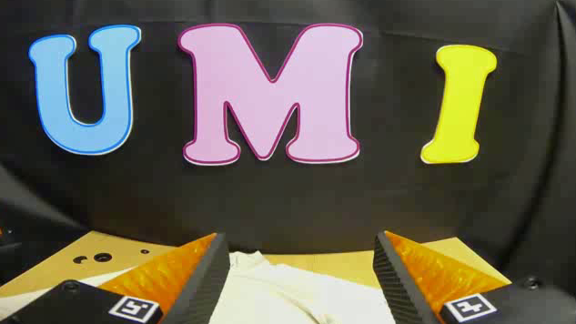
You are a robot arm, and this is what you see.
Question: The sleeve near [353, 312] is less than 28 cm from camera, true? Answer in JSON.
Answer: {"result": false}

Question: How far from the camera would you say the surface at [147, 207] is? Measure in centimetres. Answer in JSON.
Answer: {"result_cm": 65.6}

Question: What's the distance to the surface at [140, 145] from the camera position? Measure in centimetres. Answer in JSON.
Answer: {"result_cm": 56.8}

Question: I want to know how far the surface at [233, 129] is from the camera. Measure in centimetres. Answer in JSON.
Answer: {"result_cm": 55.9}

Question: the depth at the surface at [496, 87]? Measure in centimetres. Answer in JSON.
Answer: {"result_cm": 55.0}

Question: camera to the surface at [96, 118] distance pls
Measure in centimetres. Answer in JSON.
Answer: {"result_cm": 54.0}

